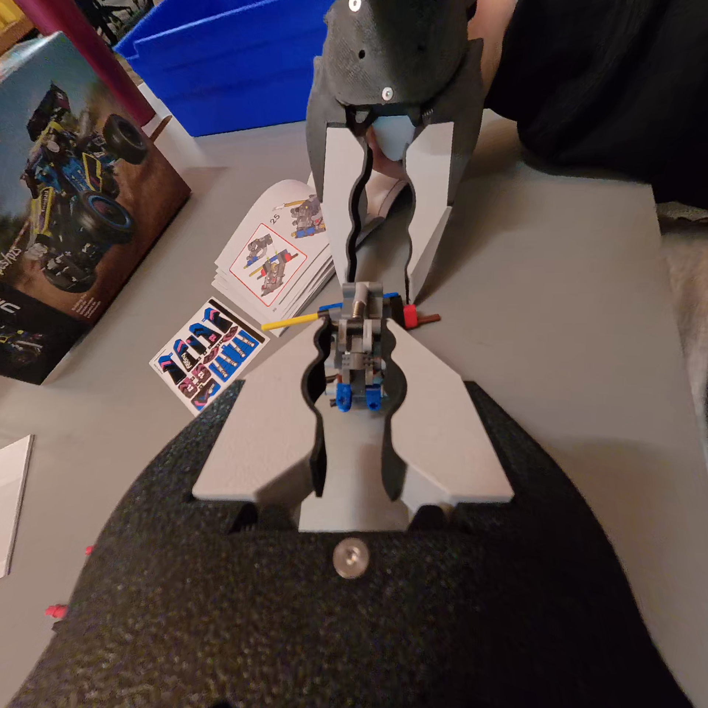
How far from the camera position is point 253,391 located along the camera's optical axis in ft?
0.299

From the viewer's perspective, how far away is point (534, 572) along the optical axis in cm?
5.0

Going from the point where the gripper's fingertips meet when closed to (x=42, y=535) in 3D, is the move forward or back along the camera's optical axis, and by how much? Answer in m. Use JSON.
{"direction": "forward", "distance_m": 0.059}

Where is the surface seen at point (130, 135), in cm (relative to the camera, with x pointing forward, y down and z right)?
(28.6, -21.1, -21.6)

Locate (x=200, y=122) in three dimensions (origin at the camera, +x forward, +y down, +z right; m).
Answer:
(0.398, -0.309, -0.206)

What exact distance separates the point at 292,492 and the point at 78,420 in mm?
283

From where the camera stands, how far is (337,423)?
0.191 metres

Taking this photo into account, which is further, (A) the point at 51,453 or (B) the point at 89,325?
(B) the point at 89,325

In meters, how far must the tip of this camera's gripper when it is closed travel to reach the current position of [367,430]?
0.070

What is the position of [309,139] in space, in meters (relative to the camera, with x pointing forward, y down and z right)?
(0.180, -0.130, -0.027)

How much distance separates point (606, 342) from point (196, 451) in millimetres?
209

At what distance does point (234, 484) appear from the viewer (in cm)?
6.5

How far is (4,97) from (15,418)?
25.6 centimetres

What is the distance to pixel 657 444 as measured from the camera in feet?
0.472

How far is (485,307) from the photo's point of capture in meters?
0.198

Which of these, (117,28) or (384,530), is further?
(117,28)

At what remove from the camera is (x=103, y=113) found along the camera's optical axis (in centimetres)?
26.4

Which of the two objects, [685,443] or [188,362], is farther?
[188,362]

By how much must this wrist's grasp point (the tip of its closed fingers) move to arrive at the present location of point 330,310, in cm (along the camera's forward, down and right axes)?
(4.4, -1.4, -1.6)

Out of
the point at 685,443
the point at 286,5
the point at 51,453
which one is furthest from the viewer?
the point at 286,5

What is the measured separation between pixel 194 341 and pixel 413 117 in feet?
0.740

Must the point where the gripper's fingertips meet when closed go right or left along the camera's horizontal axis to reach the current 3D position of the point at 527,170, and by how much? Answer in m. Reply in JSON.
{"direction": "right", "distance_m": 0.139}

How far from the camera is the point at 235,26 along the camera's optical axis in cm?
28.5

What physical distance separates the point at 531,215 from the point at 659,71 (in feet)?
0.288

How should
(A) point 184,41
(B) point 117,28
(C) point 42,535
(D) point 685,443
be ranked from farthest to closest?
(B) point 117,28 > (A) point 184,41 > (C) point 42,535 > (D) point 685,443

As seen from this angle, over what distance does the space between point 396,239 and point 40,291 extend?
1.007 feet

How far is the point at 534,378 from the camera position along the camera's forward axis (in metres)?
0.171
